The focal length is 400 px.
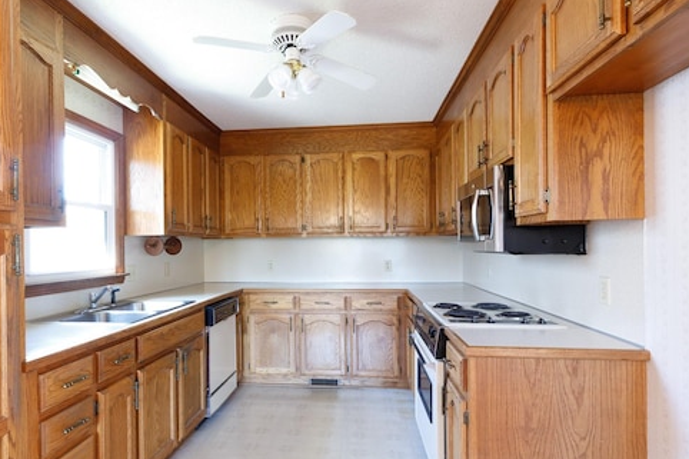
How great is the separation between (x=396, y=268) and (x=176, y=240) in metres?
2.09

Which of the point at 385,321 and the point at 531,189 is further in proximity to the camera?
the point at 385,321

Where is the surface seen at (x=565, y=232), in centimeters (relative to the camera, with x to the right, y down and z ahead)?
(99, 2, 191)

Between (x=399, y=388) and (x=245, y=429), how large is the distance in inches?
56.0

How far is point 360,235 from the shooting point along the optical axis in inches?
148

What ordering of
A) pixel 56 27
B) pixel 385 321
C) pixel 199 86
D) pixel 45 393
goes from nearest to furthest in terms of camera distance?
pixel 45 393
pixel 56 27
pixel 199 86
pixel 385 321

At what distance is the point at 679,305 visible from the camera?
1.36 meters

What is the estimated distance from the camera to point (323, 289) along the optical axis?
11.5 feet

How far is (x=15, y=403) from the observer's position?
1.06 metres

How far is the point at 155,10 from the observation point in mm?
1821

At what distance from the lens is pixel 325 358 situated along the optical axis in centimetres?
348

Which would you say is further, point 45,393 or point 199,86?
point 199,86

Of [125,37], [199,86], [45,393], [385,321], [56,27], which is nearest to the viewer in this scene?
[45,393]

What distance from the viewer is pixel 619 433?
1443mm

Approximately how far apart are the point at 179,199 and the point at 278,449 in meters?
1.87

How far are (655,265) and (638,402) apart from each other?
48cm

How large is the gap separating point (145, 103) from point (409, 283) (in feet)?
8.95

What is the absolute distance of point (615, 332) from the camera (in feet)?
5.38

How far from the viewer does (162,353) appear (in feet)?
6.90

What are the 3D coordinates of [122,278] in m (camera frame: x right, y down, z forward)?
(-1.52, 0.33, 2.58)

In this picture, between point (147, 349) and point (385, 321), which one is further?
point (385, 321)

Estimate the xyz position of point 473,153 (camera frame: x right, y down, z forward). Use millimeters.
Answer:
(780, -456, 2563)

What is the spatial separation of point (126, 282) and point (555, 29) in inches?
108
